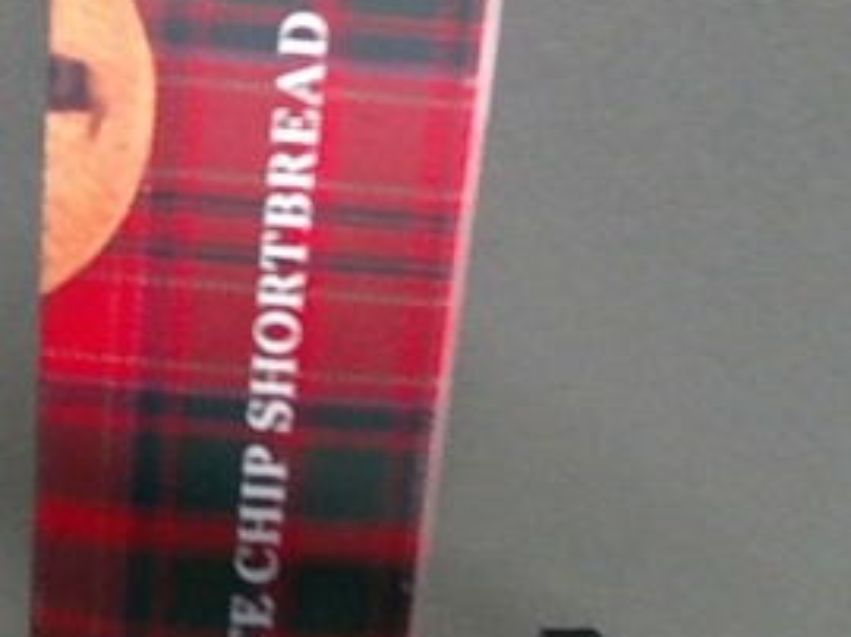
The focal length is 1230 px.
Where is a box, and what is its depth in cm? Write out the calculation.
Location: (269, 70)
Edge pixels: (40, 438), (437, 456)
Span in pixels = sqrt((437 - 40)**2 + (456 - 438)**2) = 397 px
True span ~ 4.1 cm
Distance = focal length * true span / span in pixels = 1230 * 4.1 / 397 = 12.7 cm
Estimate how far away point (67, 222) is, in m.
0.122
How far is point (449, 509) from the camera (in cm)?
21.1
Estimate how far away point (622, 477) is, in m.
0.211
